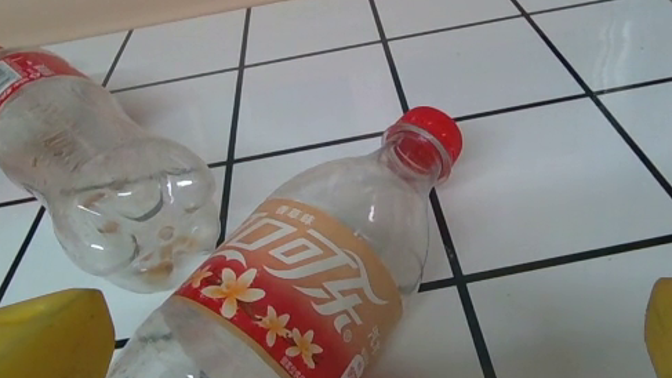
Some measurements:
**Question:** When swapping the peach label at (301, 305) and the red-labelled bottle at (75, 163), which object travels toward the right of the frame: the red-labelled bottle at (75, 163) or the peach label at (301, 305)?
**Answer:** The red-labelled bottle

**Question:** If each object's y is its pixel distance from the top edge of the image, which is nearer zero, the peach label at (301, 305) or the red-labelled bottle at (75, 163)?
**Answer:** The red-labelled bottle

**Question:** For a person standing opposite the camera and facing it, which side of the red-labelled bottle at (75, 163) is the peach label at (301, 305) on from their point of view, left or right?
**Answer:** Left

**Question:** Does the peach label at (301, 305) fail to be nearer the camera than the red-labelled bottle at (75, 163)?
**Answer:** No

